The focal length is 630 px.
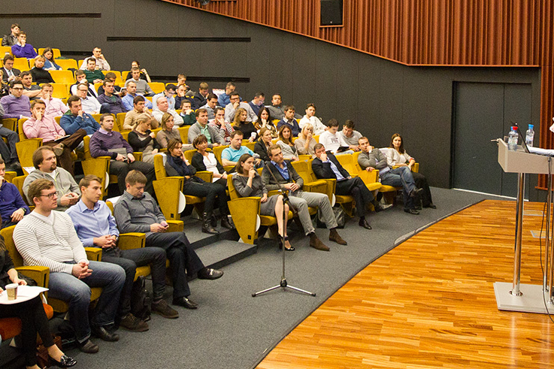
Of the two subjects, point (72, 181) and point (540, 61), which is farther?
point (540, 61)

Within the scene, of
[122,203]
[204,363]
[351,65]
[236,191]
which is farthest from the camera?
[351,65]

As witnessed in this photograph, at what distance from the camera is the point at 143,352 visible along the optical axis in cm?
309

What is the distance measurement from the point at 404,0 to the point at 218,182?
13.8ft

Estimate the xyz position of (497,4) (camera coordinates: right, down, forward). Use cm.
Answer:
(258, -212, 734)

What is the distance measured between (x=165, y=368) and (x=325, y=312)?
1097 mm

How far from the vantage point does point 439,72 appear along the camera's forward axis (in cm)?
792

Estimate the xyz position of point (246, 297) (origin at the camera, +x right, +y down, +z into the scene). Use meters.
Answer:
(-0.19, 0.69, 3.88)

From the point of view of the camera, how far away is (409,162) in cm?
695

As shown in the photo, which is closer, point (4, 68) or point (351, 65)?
point (4, 68)

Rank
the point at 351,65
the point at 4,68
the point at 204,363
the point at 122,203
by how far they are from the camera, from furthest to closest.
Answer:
the point at 351,65 → the point at 4,68 → the point at 122,203 → the point at 204,363

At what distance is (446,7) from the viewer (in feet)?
25.3

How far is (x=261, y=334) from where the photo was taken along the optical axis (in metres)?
3.34

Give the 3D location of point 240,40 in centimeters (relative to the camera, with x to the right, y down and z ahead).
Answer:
(-55, -213, 933)

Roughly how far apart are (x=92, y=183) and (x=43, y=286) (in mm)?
722

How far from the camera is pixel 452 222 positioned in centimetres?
610

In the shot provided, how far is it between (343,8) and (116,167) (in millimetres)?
4533

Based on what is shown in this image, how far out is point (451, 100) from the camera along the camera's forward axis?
784 cm

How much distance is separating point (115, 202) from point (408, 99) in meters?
5.13

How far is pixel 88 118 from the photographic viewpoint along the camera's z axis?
5.72 m

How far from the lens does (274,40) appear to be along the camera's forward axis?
9081 mm

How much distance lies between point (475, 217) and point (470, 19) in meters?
2.63

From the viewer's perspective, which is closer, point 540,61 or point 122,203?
point 122,203
